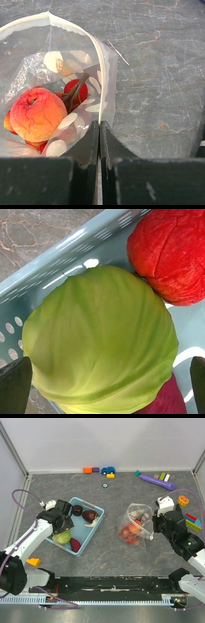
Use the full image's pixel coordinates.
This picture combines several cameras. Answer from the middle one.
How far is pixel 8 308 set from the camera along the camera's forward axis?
20.0cm

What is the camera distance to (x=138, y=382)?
0.509 feet

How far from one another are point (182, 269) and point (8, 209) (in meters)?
0.142

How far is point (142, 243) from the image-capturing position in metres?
0.159

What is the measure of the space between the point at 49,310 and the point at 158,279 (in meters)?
0.063

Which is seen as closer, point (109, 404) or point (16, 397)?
point (16, 397)

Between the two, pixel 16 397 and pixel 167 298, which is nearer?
pixel 16 397

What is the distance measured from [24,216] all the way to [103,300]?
11.1 cm

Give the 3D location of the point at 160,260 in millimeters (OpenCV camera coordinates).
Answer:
(32, -27, 152)

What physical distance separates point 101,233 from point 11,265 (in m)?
0.101

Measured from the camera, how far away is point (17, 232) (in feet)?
0.722

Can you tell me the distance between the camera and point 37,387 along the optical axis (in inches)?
6.46

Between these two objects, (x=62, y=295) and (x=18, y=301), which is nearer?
(x=62, y=295)

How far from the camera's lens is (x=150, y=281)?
16.5 cm

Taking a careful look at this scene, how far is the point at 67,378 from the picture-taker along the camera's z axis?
0.148 m

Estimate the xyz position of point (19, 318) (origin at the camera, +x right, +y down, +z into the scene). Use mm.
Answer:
(-63, 5, 216)

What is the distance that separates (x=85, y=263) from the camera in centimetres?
21.8
